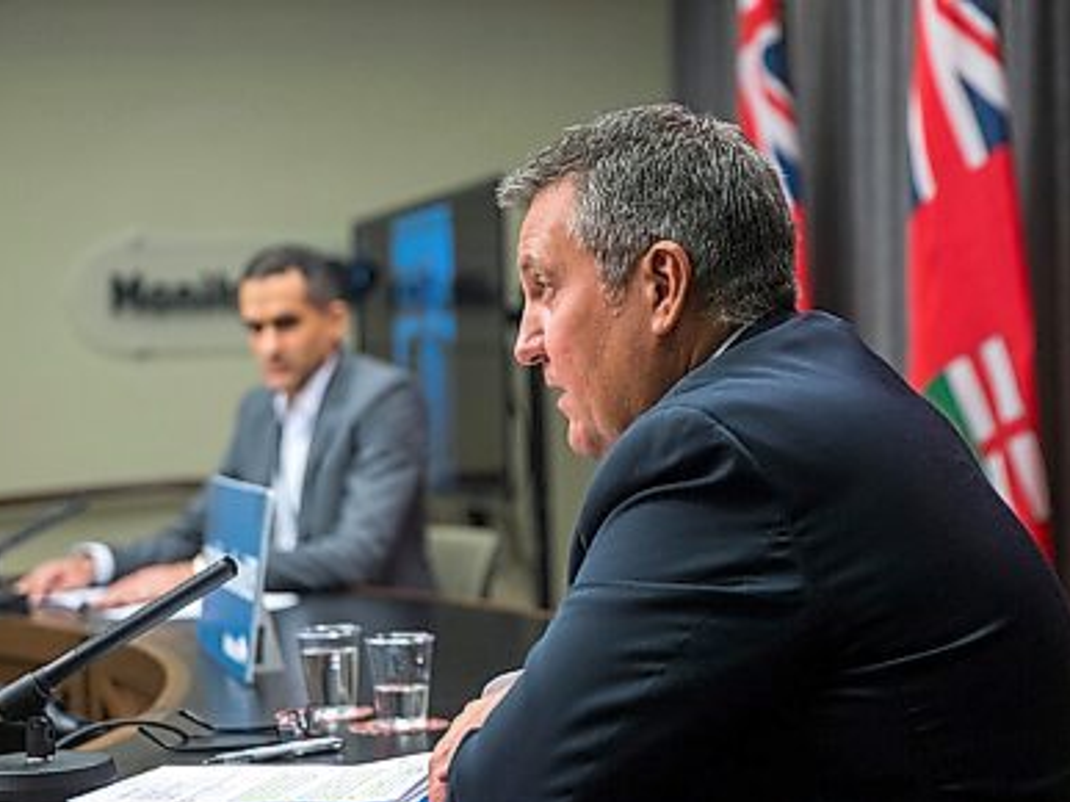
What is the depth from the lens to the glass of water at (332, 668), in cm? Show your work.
Edge pixels: (327, 623), (335, 725)
True size parallel to the image plane ≈ 12.2 cm
Size in pixels = √((335 - 327)² + (725 - 623)²) = 102 px
Focal length ≈ 1890 px
Depth = focal length · true size / size in pixels = 1890 · 12.2 / 102 = 226.1 cm
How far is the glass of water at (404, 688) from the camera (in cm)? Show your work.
Edge pixels: (399, 631), (399, 732)
True size parallel to the image plane ≈ 11.7 cm
Size in pixels = 732 - 631 = 101 px
Depth = focal length · true size / size in pixels = 1890 · 11.7 / 101 = 218.9 cm
